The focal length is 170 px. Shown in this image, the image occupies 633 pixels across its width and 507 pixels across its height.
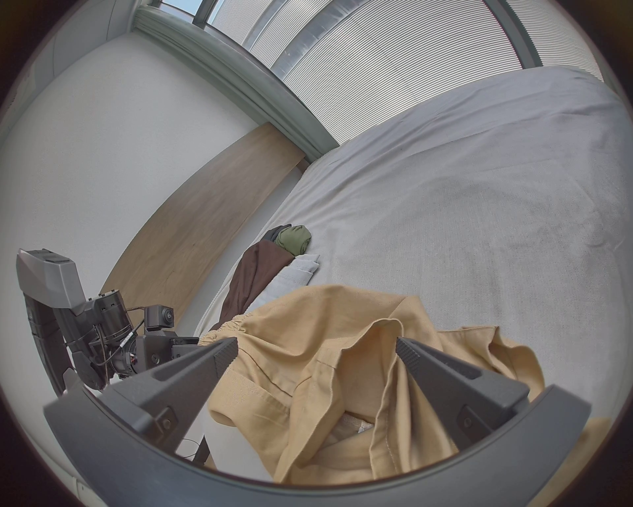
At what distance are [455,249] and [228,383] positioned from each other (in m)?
0.270

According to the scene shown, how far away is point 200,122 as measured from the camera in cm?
79.2

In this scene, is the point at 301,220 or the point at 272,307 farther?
the point at 301,220

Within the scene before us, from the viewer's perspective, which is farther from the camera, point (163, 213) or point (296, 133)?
point (296, 133)

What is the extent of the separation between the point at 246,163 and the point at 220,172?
6.83 inches

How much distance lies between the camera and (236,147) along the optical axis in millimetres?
883

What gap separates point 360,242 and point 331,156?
86.5 cm

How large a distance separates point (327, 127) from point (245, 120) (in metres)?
0.608

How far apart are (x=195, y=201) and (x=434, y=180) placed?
37.52 inches

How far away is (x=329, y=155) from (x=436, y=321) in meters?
1.098

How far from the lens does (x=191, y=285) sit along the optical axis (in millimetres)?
678

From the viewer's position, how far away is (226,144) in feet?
2.987

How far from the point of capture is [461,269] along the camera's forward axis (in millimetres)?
146

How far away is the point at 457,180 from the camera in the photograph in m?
0.205

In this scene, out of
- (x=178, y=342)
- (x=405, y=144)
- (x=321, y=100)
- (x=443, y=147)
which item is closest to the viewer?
(x=178, y=342)

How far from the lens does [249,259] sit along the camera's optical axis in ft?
1.505

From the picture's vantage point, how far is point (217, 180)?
806mm

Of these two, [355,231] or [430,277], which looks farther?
[355,231]

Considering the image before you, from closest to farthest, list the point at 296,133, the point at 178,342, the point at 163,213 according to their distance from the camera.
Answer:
the point at 178,342
the point at 163,213
the point at 296,133

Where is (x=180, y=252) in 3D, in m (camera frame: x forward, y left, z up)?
(0.666, 0.626, 0.006)

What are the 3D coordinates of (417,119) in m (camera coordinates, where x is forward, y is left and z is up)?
(0.466, -0.372, 0.490)

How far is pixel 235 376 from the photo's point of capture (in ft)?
0.413

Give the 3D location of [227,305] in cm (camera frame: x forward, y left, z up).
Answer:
(45.3, 25.6, -14.8)
